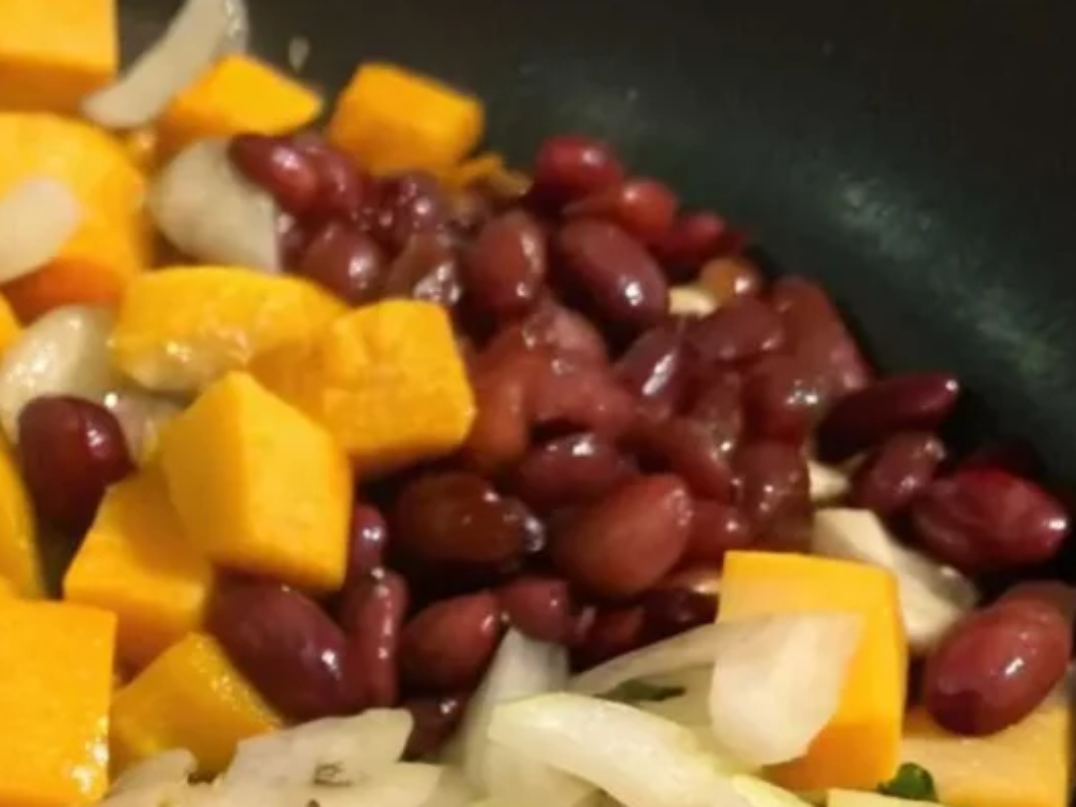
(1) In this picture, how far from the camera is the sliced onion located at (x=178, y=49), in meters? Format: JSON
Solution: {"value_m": 0.387}
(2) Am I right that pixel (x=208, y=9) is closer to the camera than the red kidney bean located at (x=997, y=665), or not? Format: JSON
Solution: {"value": false}
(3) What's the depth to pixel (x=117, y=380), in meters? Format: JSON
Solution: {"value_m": 0.349}
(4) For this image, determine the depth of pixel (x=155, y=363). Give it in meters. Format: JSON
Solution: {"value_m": 0.344}
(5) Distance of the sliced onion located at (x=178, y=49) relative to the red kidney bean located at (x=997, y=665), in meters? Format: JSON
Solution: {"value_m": 0.133}
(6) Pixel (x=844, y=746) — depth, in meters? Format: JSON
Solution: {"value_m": 0.310}
